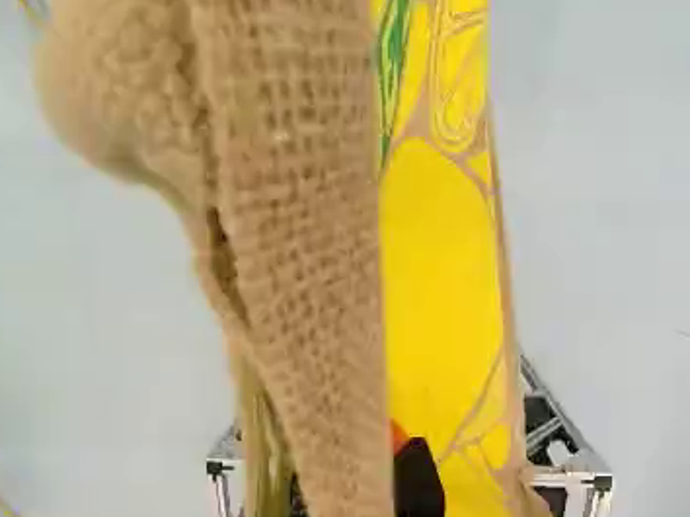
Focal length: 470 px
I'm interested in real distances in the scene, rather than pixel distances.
> Determine the distance from pixel [632, 141] to pixel [579, 227].
188 millimetres.
> depth of pixel [581, 478]
586 millimetres.
> In this picture, how far from the camera is pixel [579, 227]?
1009 millimetres.
